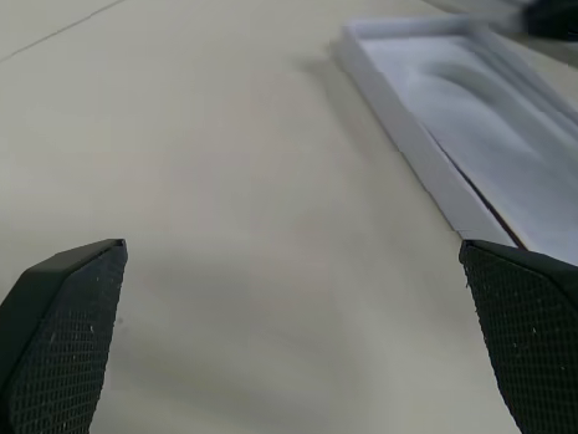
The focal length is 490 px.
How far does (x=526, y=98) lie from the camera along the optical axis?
0.919 feet

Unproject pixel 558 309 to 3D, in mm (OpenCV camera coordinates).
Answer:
(39, 13, 74)

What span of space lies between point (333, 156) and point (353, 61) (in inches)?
2.82

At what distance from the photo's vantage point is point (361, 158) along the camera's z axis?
0.741ft

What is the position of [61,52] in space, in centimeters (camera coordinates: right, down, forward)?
(-11.3, -8.2, 23.4)

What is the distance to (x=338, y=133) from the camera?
0.23m

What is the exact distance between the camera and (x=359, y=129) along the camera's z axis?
238 mm

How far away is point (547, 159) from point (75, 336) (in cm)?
24.3

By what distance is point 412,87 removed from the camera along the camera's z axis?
0.27m

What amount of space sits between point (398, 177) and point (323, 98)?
0.191ft

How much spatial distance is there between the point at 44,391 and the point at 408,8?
0.33 metres

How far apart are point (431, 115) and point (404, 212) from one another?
71mm

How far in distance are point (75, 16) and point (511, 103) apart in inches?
9.52

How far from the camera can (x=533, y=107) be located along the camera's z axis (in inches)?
10.88

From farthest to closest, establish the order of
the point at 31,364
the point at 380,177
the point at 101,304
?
the point at 380,177
the point at 101,304
the point at 31,364

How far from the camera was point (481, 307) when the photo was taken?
9.7 cm

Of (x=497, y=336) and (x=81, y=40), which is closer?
(x=497, y=336)

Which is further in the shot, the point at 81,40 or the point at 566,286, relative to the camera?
the point at 81,40

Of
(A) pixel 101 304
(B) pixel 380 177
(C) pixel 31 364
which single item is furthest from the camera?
(B) pixel 380 177

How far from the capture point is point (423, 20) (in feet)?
0.98

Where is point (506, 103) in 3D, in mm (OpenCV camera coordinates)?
(118, -62, 274)

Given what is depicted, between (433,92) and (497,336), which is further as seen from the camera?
(433,92)

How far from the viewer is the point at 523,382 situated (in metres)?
0.08
